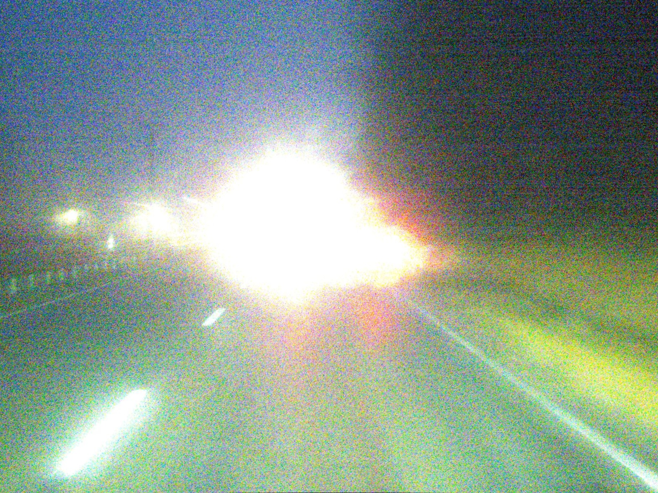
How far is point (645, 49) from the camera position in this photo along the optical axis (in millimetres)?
30189

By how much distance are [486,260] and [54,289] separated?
11.7 m

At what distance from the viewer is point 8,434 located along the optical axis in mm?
10032

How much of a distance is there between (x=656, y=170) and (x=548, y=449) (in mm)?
17978

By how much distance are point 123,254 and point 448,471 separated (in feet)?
117

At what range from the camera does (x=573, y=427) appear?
11.3m

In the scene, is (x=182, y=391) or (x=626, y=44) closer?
(x=182, y=391)

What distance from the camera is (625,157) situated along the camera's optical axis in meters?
30.1

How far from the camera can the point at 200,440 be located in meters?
9.83

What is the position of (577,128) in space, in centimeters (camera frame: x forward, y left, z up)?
(4158, -734, 346)

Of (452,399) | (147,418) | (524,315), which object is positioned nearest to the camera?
(147,418)

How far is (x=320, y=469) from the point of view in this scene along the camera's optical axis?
8854 mm

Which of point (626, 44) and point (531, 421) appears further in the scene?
point (626, 44)

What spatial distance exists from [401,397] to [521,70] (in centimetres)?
3376

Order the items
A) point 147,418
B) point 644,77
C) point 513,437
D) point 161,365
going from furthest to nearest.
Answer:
point 644,77 > point 161,365 > point 147,418 > point 513,437

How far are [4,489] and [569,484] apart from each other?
3.31 meters

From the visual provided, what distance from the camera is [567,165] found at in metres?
42.1

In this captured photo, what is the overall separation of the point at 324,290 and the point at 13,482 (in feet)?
70.5

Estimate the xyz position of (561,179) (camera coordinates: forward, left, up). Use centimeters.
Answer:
(4203, -692, 199)

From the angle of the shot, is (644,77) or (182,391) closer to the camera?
(182,391)

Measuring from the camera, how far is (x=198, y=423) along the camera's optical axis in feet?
35.1

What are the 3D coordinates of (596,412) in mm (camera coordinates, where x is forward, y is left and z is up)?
(11778, -2230, -1379)

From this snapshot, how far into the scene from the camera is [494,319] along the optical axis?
65.8ft
